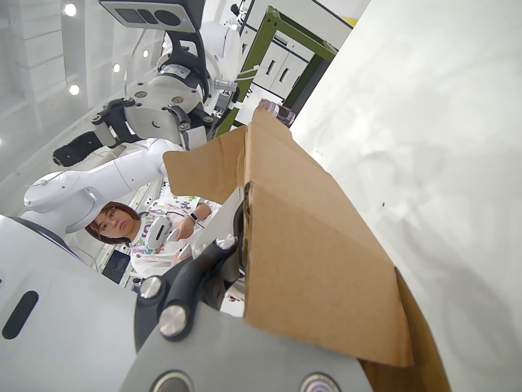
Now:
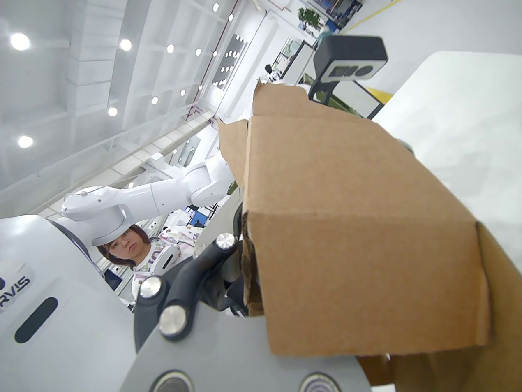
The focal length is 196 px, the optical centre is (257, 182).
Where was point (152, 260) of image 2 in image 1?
[144, 233]
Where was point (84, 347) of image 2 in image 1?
[78, 330]
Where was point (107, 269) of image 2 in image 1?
[113, 249]
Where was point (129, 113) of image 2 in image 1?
[92, 87]
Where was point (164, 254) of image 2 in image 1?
[155, 226]
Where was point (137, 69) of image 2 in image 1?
[89, 35]
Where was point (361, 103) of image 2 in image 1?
[338, 35]
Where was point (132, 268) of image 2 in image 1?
[128, 245]
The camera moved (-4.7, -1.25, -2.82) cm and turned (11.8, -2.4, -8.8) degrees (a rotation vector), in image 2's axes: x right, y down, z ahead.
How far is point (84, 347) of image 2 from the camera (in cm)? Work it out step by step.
Same point in image 1: (78, 330)
Lens distortion: too large to triangulate
Depth by eye ≈ 28.4 cm
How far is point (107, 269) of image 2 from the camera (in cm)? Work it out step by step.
Same point in image 1: (113, 249)
Lens distortion: too large to triangulate
Depth by eye ≈ 416.2 cm
